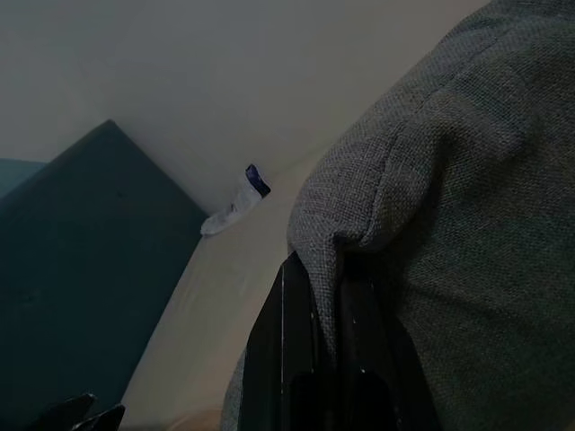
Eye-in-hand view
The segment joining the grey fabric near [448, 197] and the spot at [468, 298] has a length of 0.03 m.
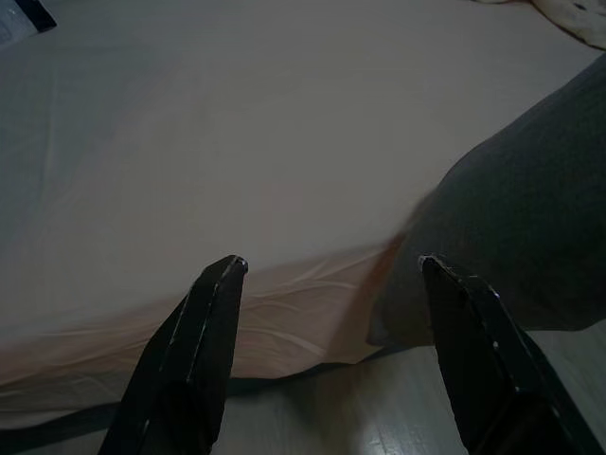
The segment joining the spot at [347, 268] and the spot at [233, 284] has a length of 0.35 m.
